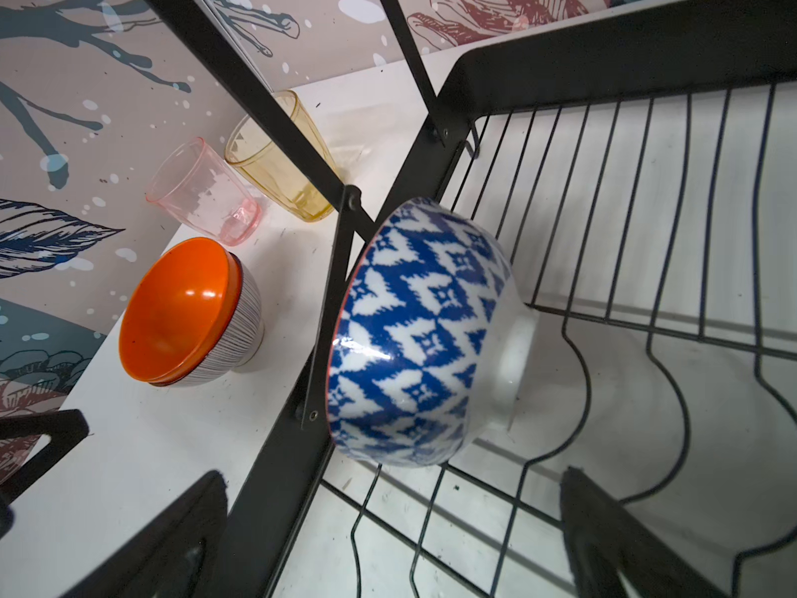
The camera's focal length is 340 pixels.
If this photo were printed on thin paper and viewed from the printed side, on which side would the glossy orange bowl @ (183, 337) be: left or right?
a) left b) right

a) left

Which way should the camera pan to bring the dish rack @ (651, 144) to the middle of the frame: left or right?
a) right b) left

a) right

